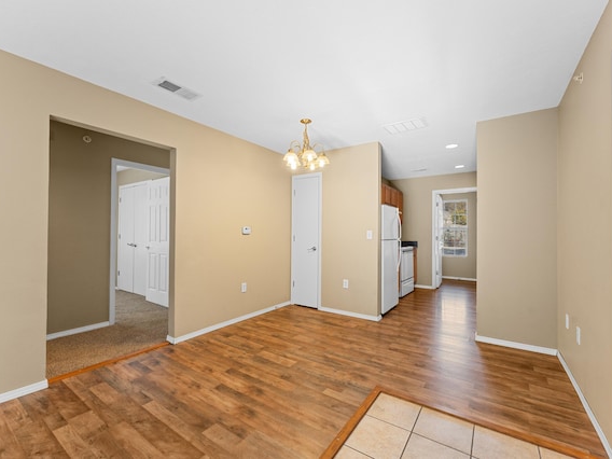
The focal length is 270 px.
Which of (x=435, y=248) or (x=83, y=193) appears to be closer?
(x=83, y=193)

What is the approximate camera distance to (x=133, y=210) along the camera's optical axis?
5.47m

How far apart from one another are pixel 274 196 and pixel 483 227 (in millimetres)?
3030

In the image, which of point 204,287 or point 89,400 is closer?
point 89,400

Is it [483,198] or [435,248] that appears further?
[435,248]

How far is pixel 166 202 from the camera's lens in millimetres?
4740

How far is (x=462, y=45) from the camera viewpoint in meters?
1.94

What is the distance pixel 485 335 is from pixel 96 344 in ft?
14.6

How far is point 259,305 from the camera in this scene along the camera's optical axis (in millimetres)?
4284

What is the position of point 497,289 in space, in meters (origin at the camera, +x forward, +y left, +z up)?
(3.07, -2.20, -0.69)

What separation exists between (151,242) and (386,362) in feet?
14.4

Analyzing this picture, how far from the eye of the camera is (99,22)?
6.03 ft

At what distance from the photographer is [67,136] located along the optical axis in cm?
347

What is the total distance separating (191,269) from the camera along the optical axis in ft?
11.1

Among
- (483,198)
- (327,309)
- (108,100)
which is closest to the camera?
(108,100)

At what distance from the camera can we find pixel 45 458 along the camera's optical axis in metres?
1.60

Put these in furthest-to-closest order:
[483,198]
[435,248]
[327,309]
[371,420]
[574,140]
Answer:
[435,248], [327,309], [483,198], [574,140], [371,420]

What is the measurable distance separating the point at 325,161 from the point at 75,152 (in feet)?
10.3

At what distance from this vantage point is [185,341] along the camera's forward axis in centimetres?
324

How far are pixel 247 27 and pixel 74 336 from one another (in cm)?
387

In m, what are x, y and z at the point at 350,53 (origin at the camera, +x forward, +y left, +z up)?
(2.06, -0.34, 1.33)

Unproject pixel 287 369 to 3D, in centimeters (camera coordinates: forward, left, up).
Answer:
(257, 17, -130)

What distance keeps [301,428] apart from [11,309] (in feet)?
7.71
